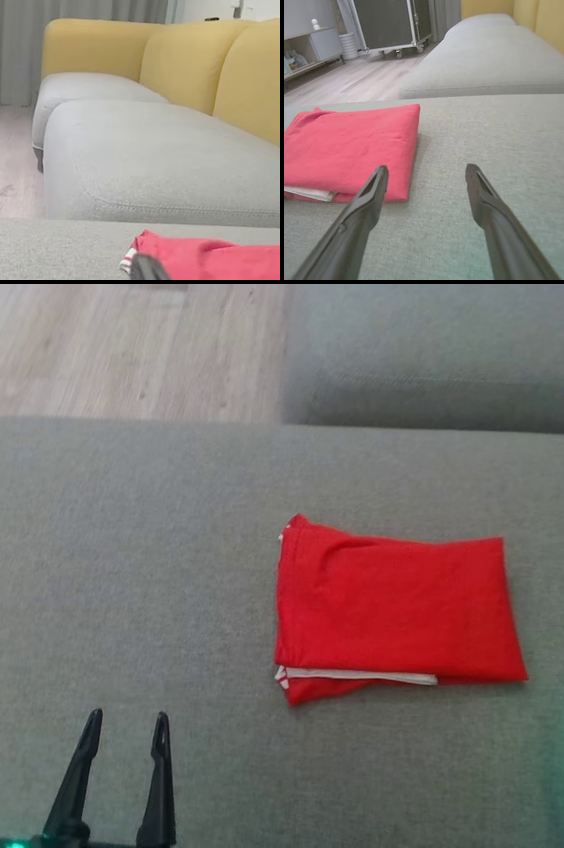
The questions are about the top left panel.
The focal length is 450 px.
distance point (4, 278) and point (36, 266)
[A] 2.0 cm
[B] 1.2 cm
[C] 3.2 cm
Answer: C
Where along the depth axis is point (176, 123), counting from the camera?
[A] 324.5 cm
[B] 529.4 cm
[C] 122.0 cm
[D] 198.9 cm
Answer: C
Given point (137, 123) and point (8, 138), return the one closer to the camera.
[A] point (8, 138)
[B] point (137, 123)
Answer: B
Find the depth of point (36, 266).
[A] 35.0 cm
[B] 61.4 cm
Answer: A
